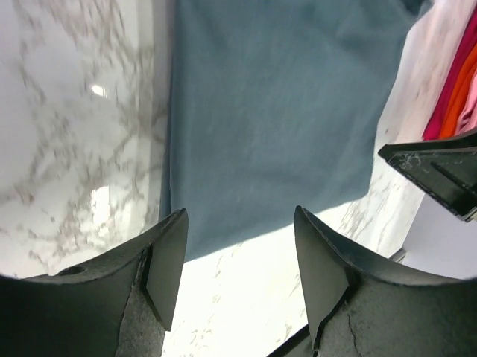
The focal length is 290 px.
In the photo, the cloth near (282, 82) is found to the right of the gripper.
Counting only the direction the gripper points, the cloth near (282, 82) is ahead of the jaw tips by 9 cm.
